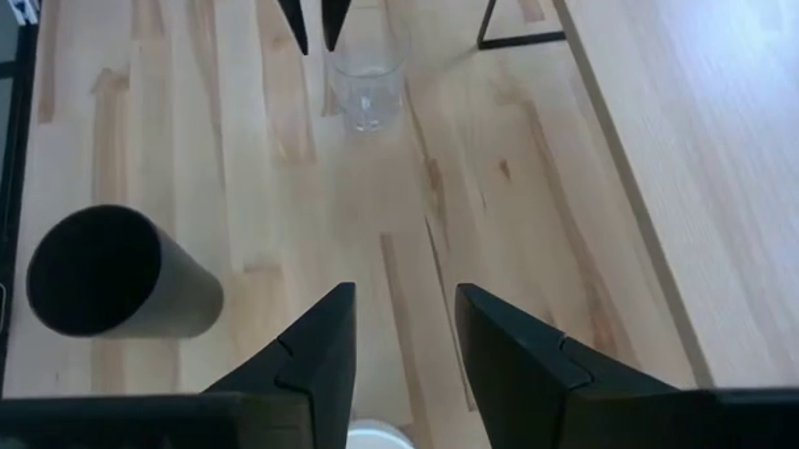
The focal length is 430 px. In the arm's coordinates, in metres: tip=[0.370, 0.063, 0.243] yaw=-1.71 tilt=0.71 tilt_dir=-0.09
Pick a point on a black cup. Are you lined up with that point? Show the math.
Black cup: pixel (119, 286)
Spot straight below the gripper: (400, 358)
Offset right in the picture ≈ -0.199 m
Offset up in the picture ≈ 0.043 m
Picture right, in the arm's axes = (cos(yaw), sin(yaw)) = (cos(-1.71), sin(-1.71)) = (-0.139, -0.990)
Picture up, in the arm's axes = (-sin(yaw), cos(yaw)) = (0.990, -0.139)
Move = offset right · picture right + offset up · picture up = -0.199 · (-0.139, -0.990) + 0.043 · (0.990, -0.139) = (0.070, 0.191) m
Target = tip + move = (0.370, 0.063) + (0.070, 0.191) = (0.440, 0.254) m
Distance to move = √(0.070² + 0.191²) = 0.203 m
Lined up (within 0.02 m)? 0.203 ≥ 0.02, so no
